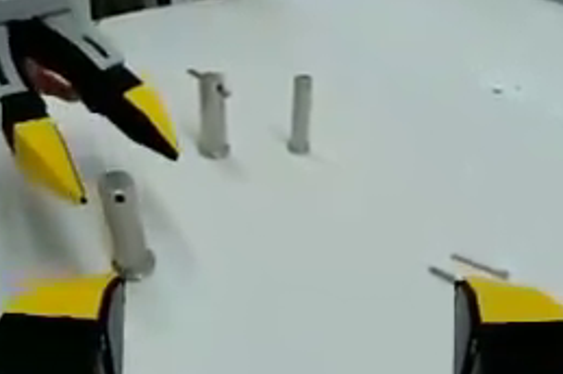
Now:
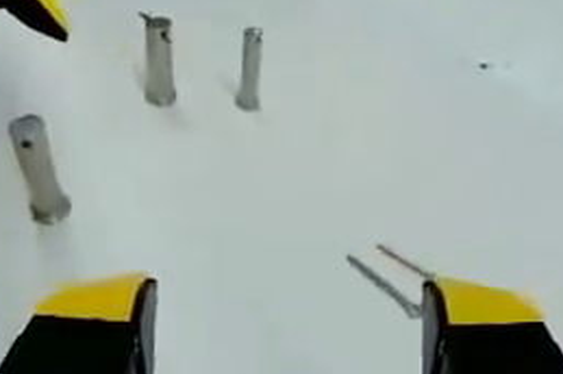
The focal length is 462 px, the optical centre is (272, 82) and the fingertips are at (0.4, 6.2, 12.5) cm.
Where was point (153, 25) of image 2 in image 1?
[206, 80]
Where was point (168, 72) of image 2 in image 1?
[222, 125]
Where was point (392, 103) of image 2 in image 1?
[428, 133]
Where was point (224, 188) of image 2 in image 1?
[299, 225]
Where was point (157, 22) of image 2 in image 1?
[209, 77]
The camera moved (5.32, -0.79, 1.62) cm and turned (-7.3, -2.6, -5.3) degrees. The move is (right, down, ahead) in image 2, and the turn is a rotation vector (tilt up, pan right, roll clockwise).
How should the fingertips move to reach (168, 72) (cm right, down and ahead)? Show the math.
In image 1: (222, 125)
Lens distortion: small
Without the rotation = (222, 125) rotated by (7.3, 2.6, 5.3) degrees = (242, 62)
Disparity in x = 242 − 168 = 74 px
Pixels from centre = 242 − 272 = -30 px
Depth = (focal length × move right − pixels from centre × move ahead) ÷ disparity = (462 × 5.32 − (-30) × 1.62) ÷ 74 = (2457.84 − (-48.6)) ÷ 74 = 2506.44 ÷ 74 = 33.9 cm
Right of the camera = (x − centre x) × depth ÷ focal length = (168 − 272) × 33.9 ÷ 462 = -7.6 cm
Down from the camera = (y − centre y) × depth ÷ focal length = (72 − 82) × 33.9 ÷ 462 = -0.7 cm
Offset = (right, down, depth) − fingertips = (-7.6, -0.7, 33.9) − (0.4, 6.2, 12.5) = (-8.0, -6.9, 21.4) cm
Between the fingers? no
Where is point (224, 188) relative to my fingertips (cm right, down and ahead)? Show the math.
In image 1: (299, 225)
Lens distortion: small
Without the rotation = (299, 225) rotated by (7.3, 2.6, 5.3) degrees = (309, 166)
Disparity in x = 309 − 224 = 85 px
Pixels from centre = 309 − 272 = 37 px
Depth = (focal length × move right − pixels from centre × move ahead) ÷ disparity = (462 × 5.32 − 37 × 1.62) ÷ 85 = (2457.84 − 59.94) ÷ 85 = 2397.9 ÷ 85 = 28.2 cm
Right of the camera = (x − centre x) × depth ÷ focal length = (224 − 272) × 28.2 ÷ 462 = -2.9 cm
Down from the camera = (y − centre y) × depth ÷ focal length = (188 − 82) × 28.2 ÷ 462 = 6.5 cm
Offset = (right, down, depth) − fingertips = (-2.9, 6.5, 28.2) − (0.4, 6.2, 12.5) = (-3.3, 0.3, 15.7) cm
Between the fingers? no
